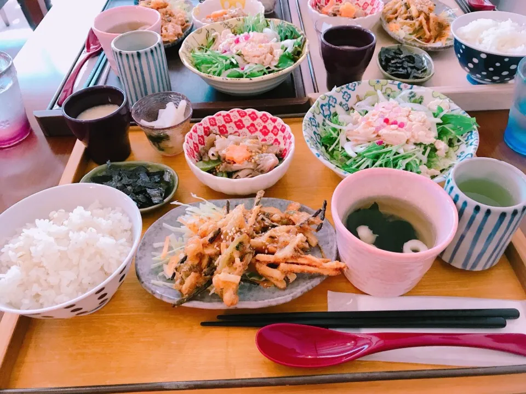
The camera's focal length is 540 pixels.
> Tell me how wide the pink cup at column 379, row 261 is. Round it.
0.10 metres
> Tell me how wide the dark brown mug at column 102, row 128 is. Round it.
0.08 metres
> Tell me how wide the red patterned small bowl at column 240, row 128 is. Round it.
0.11 metres
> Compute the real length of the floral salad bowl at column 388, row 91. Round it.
0.18 metres
